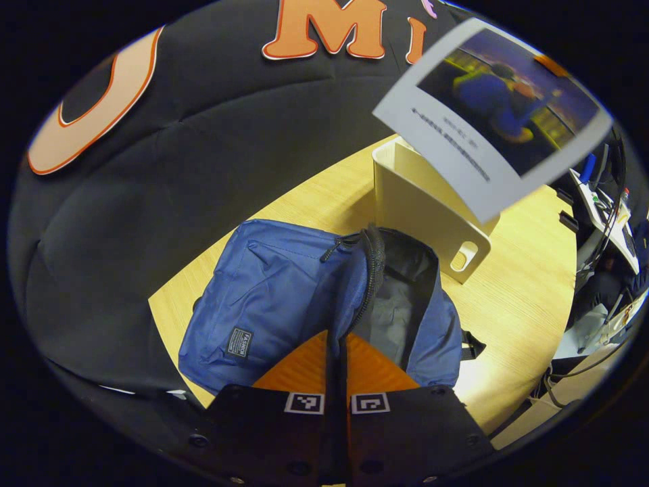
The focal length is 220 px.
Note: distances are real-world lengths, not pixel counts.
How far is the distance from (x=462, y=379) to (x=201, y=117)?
2.088 feet

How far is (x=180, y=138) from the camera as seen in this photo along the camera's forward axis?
9.85 inches

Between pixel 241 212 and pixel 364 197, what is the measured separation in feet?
0.98

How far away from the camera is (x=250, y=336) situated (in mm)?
241

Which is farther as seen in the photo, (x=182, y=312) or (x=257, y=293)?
(x=182, y=312)

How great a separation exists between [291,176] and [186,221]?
0.28 meters

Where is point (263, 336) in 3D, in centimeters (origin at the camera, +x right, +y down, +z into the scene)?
(-7.7, 13.2, 24.2)

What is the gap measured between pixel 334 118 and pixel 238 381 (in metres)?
0.62

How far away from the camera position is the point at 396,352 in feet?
0.87

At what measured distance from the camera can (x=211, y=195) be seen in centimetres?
37.3

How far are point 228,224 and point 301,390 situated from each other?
1.490ft

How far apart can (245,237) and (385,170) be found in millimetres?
247

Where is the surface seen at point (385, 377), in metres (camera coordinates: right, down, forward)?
(0.028, 0.071, 0.080)

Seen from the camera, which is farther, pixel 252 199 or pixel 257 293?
pixel 252 199

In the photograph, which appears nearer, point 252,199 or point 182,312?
point 182,312

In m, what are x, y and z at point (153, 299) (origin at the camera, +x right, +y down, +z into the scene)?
(-0.412, 0.149, 0.385)

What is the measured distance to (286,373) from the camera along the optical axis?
87 mm

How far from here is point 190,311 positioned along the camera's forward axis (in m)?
0.37

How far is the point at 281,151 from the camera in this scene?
431 mm

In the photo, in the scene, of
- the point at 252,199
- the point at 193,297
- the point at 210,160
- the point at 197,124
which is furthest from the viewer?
the point at 252,199

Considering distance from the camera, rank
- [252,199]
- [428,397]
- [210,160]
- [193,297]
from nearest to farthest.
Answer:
[428,397] < [210,160] < [193,297] < [252,199]

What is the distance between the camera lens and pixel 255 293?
0.920ft

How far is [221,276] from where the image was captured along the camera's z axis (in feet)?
0.96
